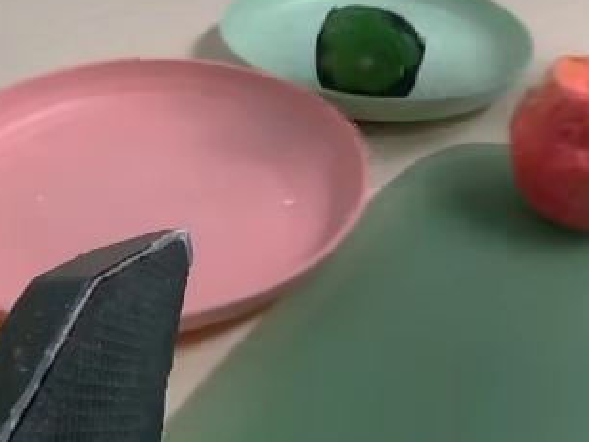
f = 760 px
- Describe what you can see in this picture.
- A dark gripper finger is in front of a pink plate, with a dark green object on a pale green plate behind it and a red, fruit-like object on a green surface to the right.
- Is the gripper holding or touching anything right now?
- No, the gripper doesn't appear to be holding anything.
- the spot at (x=113, y=385) vs the green fruit at pixel (x=368, y=50), which is further away
- the green fruit at pixel (x=368, y=50)
- Depth-wise, the spot at (x=511, y=140) or the spot at (x=268, y=395): which comes first?
- the spot at (x=268, y=395)
- Q: distance between the spot at (x=433, y=312) and the spot at (x=113, y=385) in metres? A rough figure will do.
- ~0.22 m
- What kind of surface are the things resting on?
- A pale, off-white tabletop
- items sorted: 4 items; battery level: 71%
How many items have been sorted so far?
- 4 items have been sorted so far.
